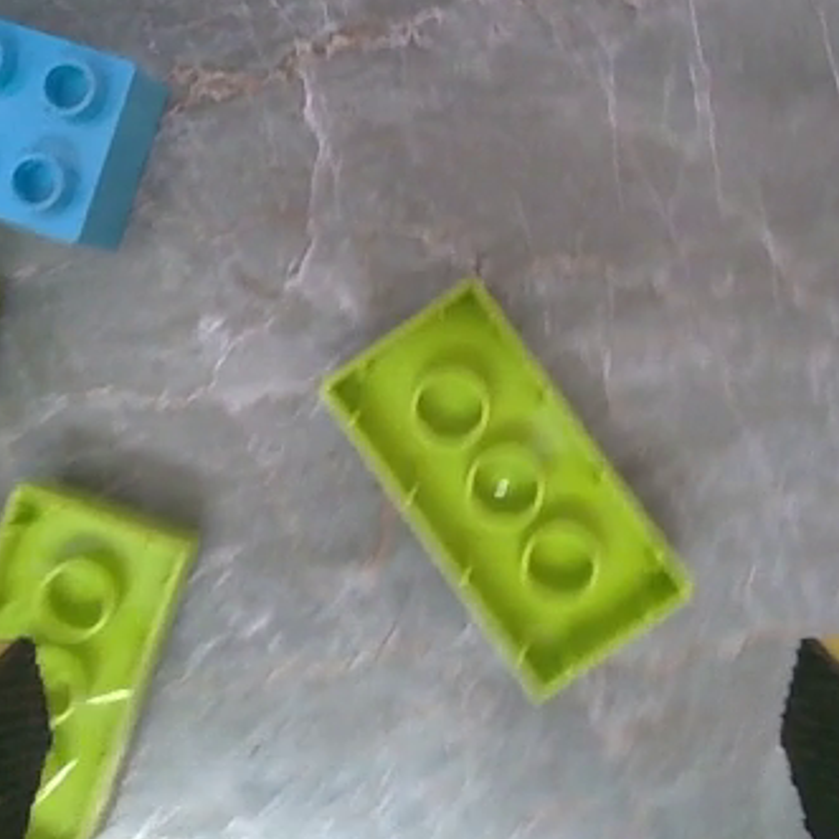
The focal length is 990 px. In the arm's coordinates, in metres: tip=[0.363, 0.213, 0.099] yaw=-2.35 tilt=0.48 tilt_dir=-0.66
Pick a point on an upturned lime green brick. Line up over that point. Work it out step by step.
Upturned lime green brick: pixel (508, 485)
Going straight down, the gripper lands at: (439, 528)
Offset right in the picture: about 0.012 m
Offset up in the picture: about 0.006 m
Picture right, in the arm's axes = (cos(yaw), sin(yaw)) = (cos(-2.35), sin(-2.35)) = (-0.703, -0.711)
Picture up, in the arm's axes = (-sin(yaw), cos(yaw)) = (0.711, -0.703)
Move = offset right * picture right + offset up * picture up = 0.012 * (-0.703, -0.711) + 0.006 * (0.711, -0.703) = (-0.004, -0.013) m
Target = tip + move = (0.363, 0.213) + (-0.004, -0.013) = (0.359, 0.200) m
Distance to move = sqrt((-0.004)^2 + (-0.013)^2) = 0.014 m
Lined up already (within 0.02 m)? 0.014 < 0.02, so yes
